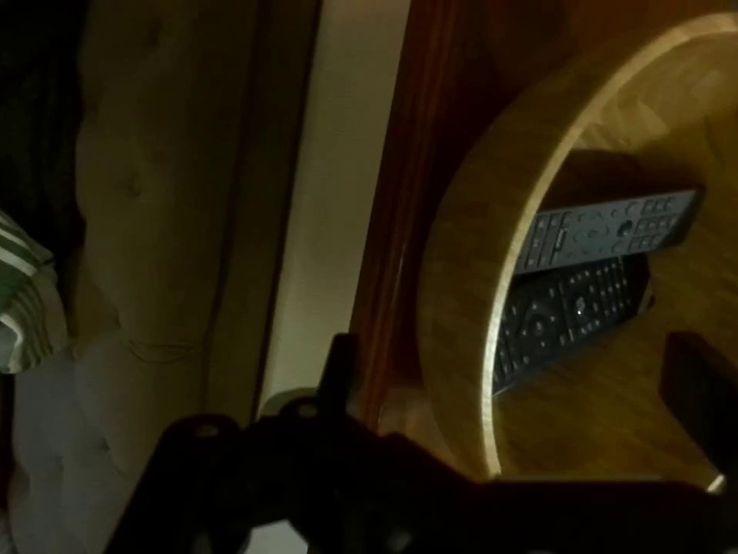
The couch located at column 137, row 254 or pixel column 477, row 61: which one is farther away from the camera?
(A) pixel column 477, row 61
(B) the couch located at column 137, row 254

(B) the couch located at column 137, row 254

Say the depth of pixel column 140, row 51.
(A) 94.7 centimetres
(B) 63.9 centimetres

(B) 63.9 centimetres

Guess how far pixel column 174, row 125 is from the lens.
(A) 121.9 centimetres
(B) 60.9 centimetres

(B) 60.9 centimetres

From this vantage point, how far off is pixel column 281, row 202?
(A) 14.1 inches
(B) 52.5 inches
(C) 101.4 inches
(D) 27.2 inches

(D) 27.2 inches

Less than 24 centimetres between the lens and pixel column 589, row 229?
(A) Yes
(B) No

(B) No

